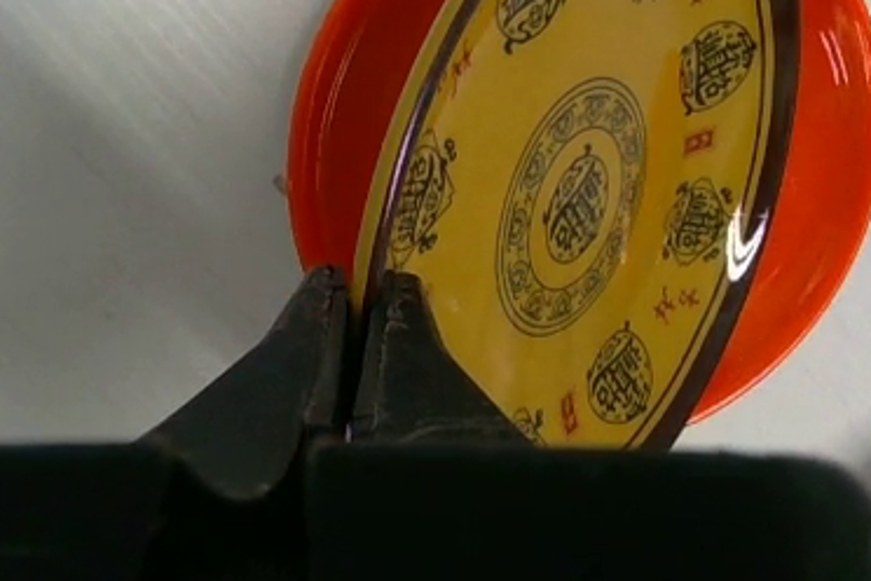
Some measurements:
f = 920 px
> How far should I advance the hand so its fingertips are level with the round orange-red plate at (823, 122) (inches)? Format: JSON
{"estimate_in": 3.3}
> lateral offset of the round orange-red plate at (823, 122) from the gripper fingers (inches)? Format: JSON Use signs: + is right.
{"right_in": 4.5}
